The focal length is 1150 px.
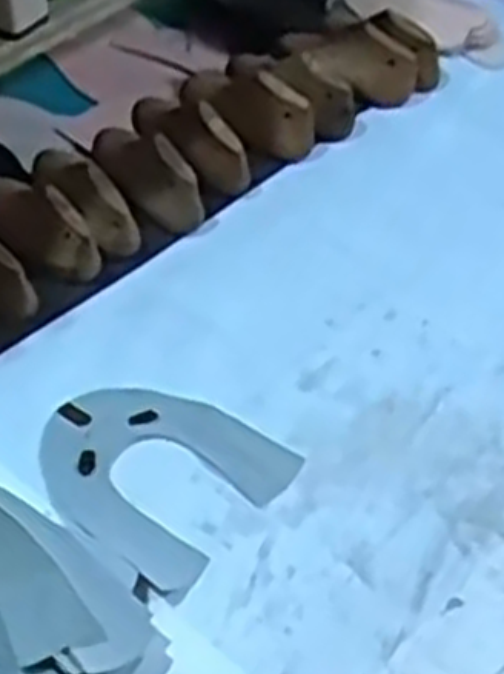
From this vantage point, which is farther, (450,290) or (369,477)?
(450,290)

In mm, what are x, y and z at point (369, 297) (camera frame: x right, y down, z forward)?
(93, -30, 931)

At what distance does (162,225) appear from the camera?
3.134 ft

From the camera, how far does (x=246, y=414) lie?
827mm

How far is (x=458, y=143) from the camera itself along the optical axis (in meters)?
1.07

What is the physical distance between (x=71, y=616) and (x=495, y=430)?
345 mm

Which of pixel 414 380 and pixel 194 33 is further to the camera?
pixel 194 33

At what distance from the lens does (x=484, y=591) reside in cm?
74.2

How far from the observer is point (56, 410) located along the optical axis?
814 mm

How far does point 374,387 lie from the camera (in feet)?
2.79

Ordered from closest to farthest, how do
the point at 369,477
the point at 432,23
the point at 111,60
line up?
1. the point at 369,477
2. the point at 432,23
3. the point at 111,60

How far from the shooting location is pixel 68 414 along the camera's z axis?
0.81 m

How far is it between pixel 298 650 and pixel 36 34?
543 mm

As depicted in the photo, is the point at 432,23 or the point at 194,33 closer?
the point at 432,23

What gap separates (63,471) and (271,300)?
0.23 meters

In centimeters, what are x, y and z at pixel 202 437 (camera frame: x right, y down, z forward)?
(-3.5, 7.1, 80.7)

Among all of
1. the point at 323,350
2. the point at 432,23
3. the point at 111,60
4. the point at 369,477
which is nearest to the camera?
the point at 369,477

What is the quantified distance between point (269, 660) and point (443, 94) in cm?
61.0

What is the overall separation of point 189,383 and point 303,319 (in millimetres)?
114

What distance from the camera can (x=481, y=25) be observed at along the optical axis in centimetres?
113.7

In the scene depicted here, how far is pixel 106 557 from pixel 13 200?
32.0 centimetres

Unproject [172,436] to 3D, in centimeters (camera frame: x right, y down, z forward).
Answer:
(-5.6, 7.0, 80.5)

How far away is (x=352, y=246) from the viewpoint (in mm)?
974
